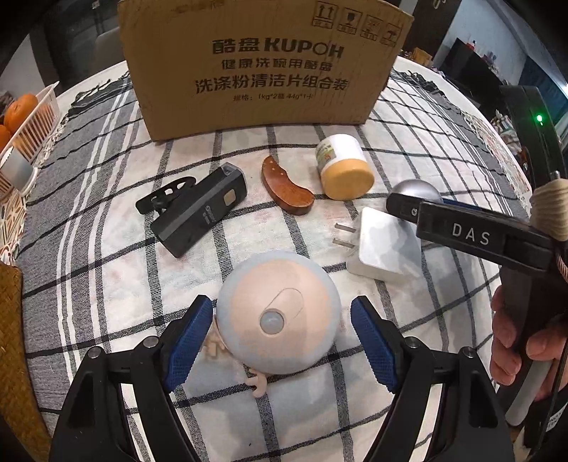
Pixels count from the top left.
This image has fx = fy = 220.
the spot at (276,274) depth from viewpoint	111 millimetres
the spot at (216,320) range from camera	115 millimetres
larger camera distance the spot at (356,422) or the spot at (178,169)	the spot at (178,169)
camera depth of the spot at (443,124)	279 millimetres
